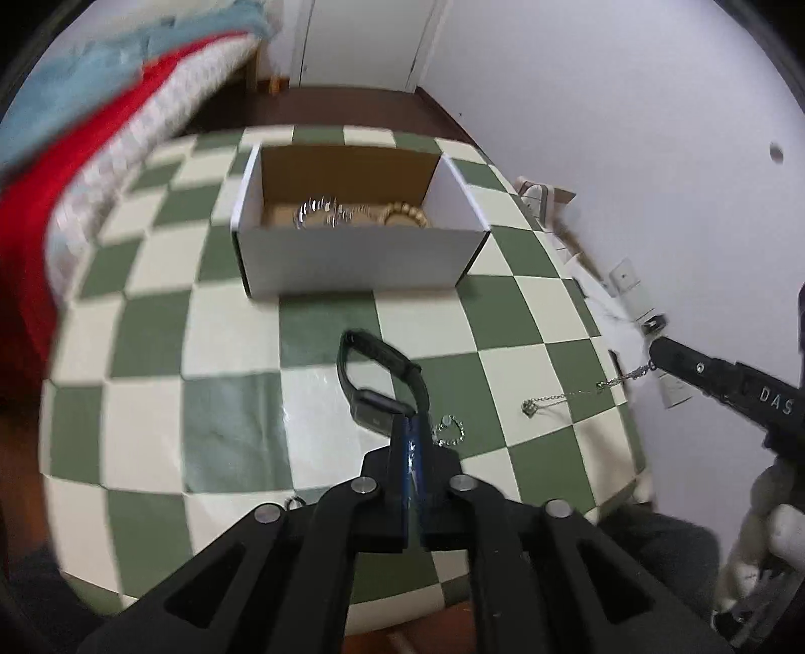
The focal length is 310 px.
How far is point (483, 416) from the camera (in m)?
0.22
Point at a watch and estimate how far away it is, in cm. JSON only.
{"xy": [373, 409], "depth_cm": 17.0}
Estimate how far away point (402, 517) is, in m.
0.07
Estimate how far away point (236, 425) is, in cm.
16.9
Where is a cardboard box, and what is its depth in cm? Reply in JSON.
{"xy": [361, 255], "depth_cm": 20.6}
